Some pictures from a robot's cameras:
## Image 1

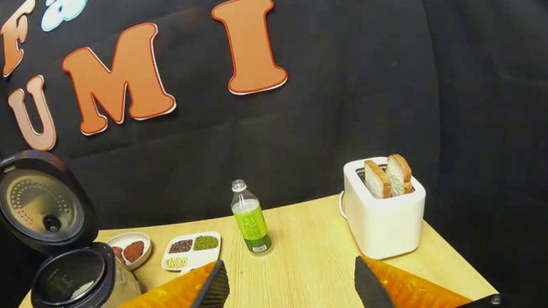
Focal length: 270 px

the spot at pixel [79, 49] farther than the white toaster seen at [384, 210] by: 195 mm
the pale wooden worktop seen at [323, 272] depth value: 469 mm
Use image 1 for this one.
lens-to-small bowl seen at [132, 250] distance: 636 mm
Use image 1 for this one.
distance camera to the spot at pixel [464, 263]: 356 mm
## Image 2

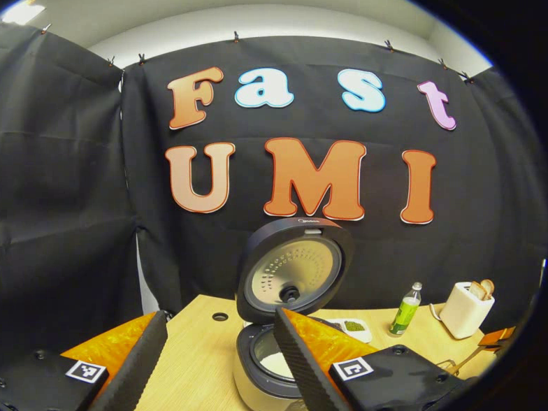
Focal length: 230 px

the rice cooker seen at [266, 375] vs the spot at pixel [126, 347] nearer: the spot at pixel [126, 347]
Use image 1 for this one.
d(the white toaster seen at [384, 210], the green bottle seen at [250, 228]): 295 mm
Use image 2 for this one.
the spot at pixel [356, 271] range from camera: 781 mm
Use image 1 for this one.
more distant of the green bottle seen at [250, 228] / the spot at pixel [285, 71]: the spot at pixel [285, 71]
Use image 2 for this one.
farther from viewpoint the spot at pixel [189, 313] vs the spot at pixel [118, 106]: the spot at pixel [118, 106]
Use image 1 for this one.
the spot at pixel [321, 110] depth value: 738 mm
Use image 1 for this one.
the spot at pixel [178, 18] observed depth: 617 mm
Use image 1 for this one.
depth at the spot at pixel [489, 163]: 562 mm
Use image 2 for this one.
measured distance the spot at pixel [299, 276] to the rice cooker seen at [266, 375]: 222 mm
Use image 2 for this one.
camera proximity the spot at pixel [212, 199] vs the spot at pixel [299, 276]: the spot at pixel [299, 276]
